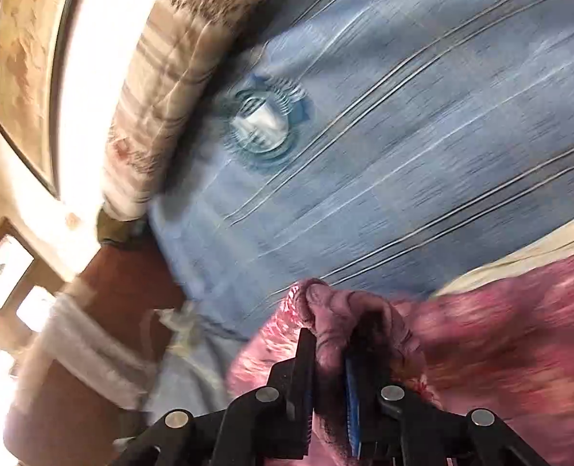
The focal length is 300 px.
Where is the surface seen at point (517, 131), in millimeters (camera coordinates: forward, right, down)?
(202, 205, -99)

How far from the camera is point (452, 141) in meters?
0.249

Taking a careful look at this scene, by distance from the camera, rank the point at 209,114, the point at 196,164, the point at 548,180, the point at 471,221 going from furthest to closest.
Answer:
1. the point at 196,164
2. the point at 209,114
3. the point at 471,221
4. the point at 548,180

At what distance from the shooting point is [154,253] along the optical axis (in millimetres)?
800

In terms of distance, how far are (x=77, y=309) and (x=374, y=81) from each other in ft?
2.785

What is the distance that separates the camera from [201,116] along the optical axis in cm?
43.0

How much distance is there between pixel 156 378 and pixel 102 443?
264mm

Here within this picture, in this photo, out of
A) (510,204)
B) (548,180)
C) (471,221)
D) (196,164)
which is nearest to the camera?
(548,180)

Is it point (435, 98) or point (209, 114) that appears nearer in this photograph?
point (435, 98)

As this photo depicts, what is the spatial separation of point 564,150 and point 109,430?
3.293ft

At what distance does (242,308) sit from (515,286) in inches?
18.42

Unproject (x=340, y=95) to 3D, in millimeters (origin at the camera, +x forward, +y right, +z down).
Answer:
(298, 55, -151)

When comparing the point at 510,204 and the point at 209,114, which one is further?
the point at 209,114

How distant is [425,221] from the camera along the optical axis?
0.982 feet

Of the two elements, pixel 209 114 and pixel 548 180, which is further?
pixel 209 114

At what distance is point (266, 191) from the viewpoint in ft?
1.382

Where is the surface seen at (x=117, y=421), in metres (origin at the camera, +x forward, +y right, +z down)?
(0.573, -0.463, 0.473)

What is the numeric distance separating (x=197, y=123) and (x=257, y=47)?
174 millimetres

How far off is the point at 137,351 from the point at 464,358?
75.5 centimetres

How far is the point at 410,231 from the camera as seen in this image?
315 mm

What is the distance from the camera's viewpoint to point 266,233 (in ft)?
1.476

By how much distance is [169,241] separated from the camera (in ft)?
2.121

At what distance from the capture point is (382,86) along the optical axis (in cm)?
26.7
